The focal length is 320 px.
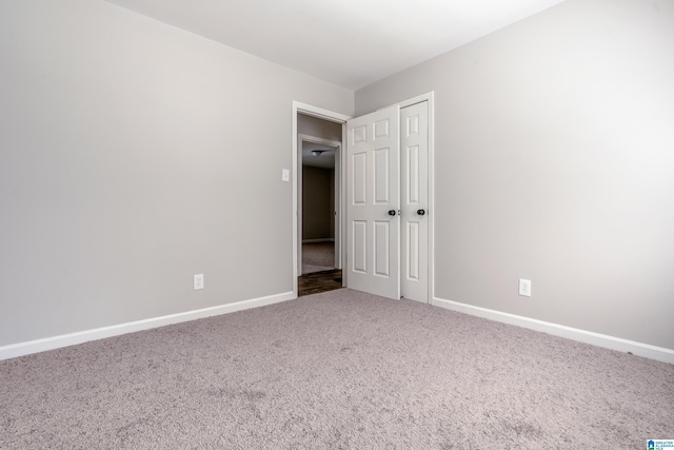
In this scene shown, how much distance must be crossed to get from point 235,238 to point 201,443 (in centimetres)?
198

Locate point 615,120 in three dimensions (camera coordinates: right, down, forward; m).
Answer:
(1.85, -0.69, 2.12)

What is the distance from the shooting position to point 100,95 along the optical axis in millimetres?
2311

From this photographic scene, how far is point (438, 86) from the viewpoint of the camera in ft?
10.3

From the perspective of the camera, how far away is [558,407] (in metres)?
1.48

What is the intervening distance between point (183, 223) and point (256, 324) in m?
1.05

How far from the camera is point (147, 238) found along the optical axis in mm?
2531

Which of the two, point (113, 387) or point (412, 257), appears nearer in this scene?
point (113, 387)

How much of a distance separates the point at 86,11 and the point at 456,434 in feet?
11.1

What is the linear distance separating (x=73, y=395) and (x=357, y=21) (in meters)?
3.04

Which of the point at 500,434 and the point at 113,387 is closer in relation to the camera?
the point at 500,434

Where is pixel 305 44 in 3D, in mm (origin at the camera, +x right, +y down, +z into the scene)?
(-285, -1650, 2922)

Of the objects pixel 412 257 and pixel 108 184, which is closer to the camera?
pixel 108 184

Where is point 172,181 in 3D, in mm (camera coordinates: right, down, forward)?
(-1369, -359, 2648)

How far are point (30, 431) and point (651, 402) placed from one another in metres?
2.76

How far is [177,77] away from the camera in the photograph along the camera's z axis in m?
2.67

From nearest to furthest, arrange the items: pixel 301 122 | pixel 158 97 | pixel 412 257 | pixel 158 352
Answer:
pixel 158 352 → pixel 158 97 → pixel 412 257 → pixel 301 122

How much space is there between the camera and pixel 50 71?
2.13 meters

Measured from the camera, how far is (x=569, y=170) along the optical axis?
232 cm

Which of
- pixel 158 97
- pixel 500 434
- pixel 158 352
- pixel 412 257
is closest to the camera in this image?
pixel 500 434

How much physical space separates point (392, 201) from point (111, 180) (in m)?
2.54

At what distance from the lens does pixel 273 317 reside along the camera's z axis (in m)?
2.81

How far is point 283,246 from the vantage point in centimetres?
340
